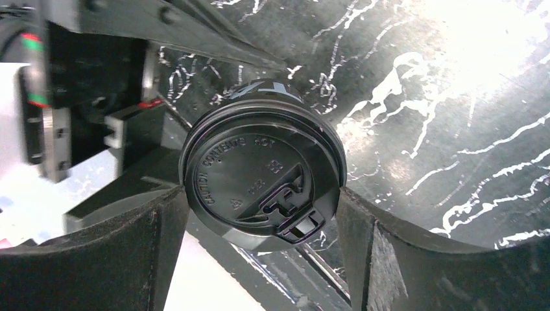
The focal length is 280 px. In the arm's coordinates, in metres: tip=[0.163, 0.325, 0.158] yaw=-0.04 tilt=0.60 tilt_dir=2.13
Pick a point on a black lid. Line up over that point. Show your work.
Black lid: pixel (262, 164)
Spot straight below the gripper: (260, 191)
Gap right in the image ≈ 0.004 m
Gap up in the image ≈ 0.018 m
Image right, in the arm's axes = (cos(yaw), sin(yaw)) = (cos(-0.04), sin(-0.04)) = (0.999, -0.040)
Image up, in the arm's axes = (-sin(yaw), cos(yaw)) = (0.040, 0.999)
Move = gap right * image right + gap up * image up = 0.004 * (0.999, -0.040) + 0.018 * (0.040, 0.999) = (0.005, 0.018) m
Target = tip + move = (0.163, 0.325) + (0.005, 0.018) = (0.168, 0.343) m
Distance to move = sqrt(0.005^2 + 0.018^2) = 0.019 m
Lined up to begin with (within 0.02 m)? 0.019 < 0.02, so yes
